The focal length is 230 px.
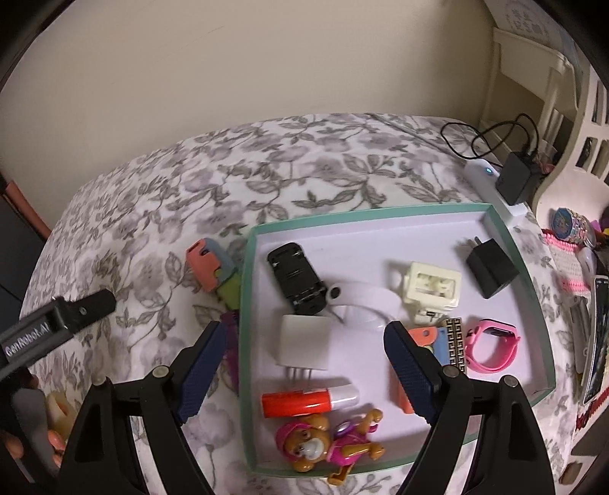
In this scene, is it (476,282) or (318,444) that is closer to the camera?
(318,444)

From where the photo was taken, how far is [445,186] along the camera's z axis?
269 mm

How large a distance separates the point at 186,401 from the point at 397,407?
0.163 meters

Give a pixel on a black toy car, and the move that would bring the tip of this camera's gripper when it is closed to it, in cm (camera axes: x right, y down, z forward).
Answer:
[297,278], offset (-0.6, -2.2, 7.2)

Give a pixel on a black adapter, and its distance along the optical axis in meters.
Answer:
(491, 269), 0.170 meters

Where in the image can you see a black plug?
[514,183]

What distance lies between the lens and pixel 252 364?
0.182 m

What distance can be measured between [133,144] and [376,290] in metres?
0.703

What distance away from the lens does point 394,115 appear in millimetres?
385

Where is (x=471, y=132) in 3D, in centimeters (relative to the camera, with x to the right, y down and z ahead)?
(36.0, -27.7, 34.6)

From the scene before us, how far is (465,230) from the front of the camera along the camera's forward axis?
0.227m

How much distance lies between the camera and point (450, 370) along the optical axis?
6.8 cm

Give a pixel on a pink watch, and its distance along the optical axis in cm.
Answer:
(493, 345), 15.8 cm

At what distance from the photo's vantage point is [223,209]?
0.298 metres

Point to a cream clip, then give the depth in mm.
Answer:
[432,286], 177 mm

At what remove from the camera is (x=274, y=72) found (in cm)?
35.3

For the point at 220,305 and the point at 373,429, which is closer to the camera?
the point at 373,429

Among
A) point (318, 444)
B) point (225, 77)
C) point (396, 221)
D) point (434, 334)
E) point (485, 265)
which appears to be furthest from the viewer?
point (225, 77)

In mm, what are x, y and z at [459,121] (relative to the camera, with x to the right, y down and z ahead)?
(353, -317, 368)

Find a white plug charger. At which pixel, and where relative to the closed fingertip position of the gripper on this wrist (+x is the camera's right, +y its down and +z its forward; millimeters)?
(305, 343), offset (0, 25, 39)

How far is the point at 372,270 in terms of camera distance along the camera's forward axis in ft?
0.720

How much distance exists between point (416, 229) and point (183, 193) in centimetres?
34.7

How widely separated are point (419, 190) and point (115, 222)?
0.526m
